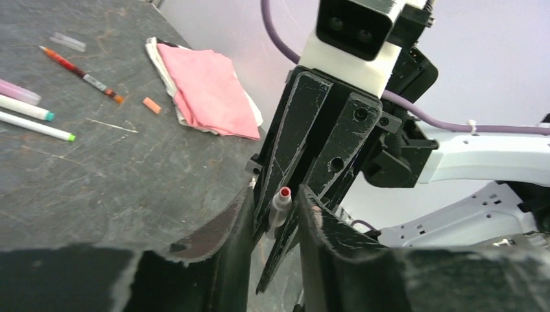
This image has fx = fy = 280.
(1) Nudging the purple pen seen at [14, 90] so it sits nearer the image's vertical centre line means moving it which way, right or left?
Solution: right
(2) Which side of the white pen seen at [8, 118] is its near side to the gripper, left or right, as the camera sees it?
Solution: right
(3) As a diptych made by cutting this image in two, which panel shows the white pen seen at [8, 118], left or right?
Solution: left
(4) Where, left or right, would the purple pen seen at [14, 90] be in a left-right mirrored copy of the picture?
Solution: right
